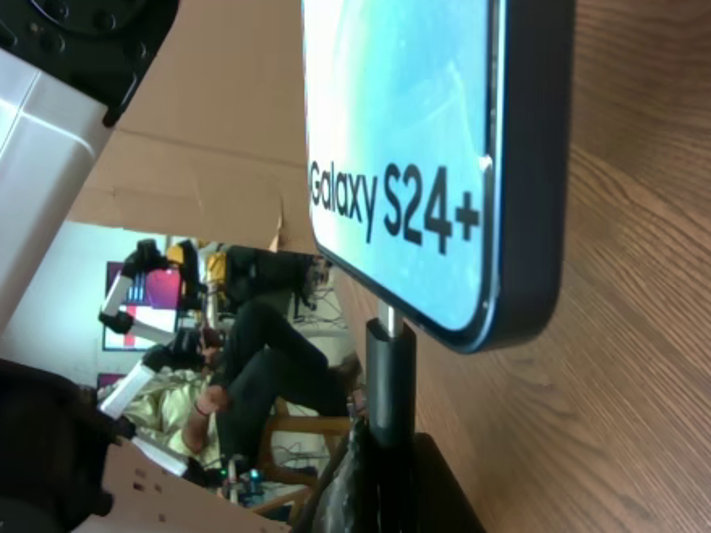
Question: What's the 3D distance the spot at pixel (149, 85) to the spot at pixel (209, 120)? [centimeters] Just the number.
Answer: 8.7

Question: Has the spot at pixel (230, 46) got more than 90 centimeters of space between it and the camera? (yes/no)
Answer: no

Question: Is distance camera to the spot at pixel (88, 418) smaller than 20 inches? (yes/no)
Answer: yes

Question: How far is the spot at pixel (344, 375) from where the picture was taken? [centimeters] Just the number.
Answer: 235.9

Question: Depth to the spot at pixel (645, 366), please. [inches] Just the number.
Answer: 12.4

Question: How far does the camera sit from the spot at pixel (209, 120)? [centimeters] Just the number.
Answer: 76.8

